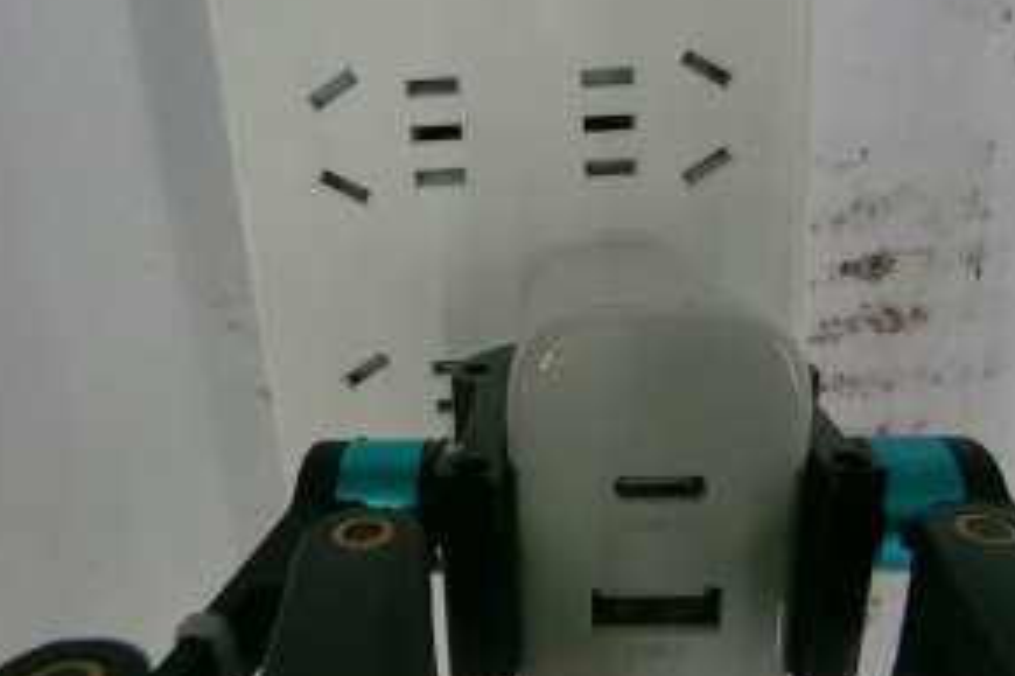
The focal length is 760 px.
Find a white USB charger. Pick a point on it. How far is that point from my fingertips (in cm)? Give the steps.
Where the fingertips would meet: pixel (608, 407), depth ≈ 11.2 cm
White USB charger: pixel (659, 537), depth ≈ 7.9 cm
Forward = object depth − fingertip depth = 7.9 − 11.2 = -3.3 cm
Right of the fingertips ≈ 0.3 cm
Down from the fingertips ≈ 1.2 cm
Distance = √(forward² + right² + down²) = √((-3.3)² + 0.3² + 1.2²) = 3.5 cm
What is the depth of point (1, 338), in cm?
14.7
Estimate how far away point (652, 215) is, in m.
0.115
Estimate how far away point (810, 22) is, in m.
0.108
